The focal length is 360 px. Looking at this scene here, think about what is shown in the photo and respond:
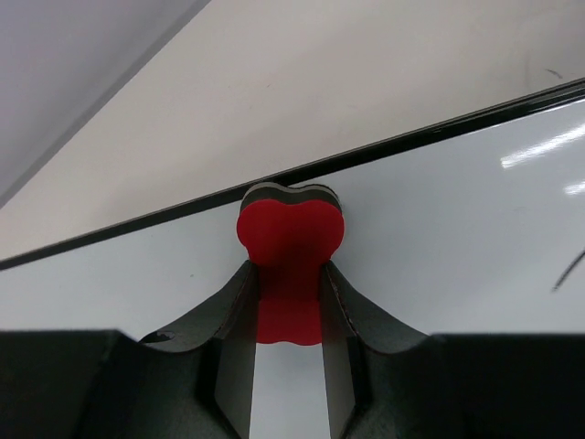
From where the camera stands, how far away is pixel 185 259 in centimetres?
16.4

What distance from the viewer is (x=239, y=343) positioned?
3.39 inches

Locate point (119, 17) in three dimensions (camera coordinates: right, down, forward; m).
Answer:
(-0.194, -0.229, 0.393)

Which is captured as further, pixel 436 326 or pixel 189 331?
pixel 436 326

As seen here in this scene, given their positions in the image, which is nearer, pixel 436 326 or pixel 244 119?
pixel 436 326

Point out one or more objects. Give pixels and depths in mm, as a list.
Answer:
- whiteboard [439, 230]: 136 mm
- red eraser [291, 230]: 124 mm

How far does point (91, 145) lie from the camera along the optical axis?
455mm

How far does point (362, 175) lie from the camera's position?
0.132 m

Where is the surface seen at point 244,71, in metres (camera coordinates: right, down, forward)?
(-0.052, -0.160, 0.373)

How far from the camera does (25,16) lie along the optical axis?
352 millimetres

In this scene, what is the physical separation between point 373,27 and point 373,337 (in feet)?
1.079

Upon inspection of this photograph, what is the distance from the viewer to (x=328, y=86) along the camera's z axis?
0.337 metres

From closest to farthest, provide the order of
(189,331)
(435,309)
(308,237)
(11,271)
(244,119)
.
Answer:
(189,331) < (308,237) < (435,309) < (11,271) < (244,119)

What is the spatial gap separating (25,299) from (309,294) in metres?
0.176

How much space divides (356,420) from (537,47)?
12.85 inches

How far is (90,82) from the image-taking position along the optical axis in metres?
0.446

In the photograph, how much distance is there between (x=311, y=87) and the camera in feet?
1.127

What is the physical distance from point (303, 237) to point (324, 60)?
0.270 metres
